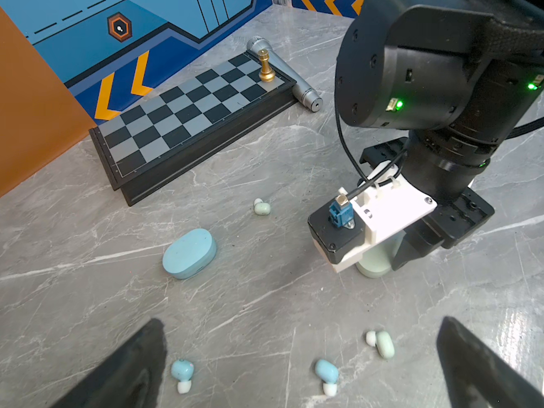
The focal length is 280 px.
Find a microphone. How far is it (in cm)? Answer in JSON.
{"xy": [304, 93], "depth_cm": 47.6}
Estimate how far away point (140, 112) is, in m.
0.47
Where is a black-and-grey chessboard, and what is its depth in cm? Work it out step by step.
Location: (166, 134)
Edges: (106, 171), (259, 75)
Apparent size = √((259 − 106)² + (171 − 75)²) = 181 px
Actual size ≈ 27.8 cm
Distance from the camera = focal length × actual size ÷ apparent size = 280 × 27.8 ÷ 181 = 43.0 cm
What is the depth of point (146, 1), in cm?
55.1
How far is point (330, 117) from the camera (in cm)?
47.6
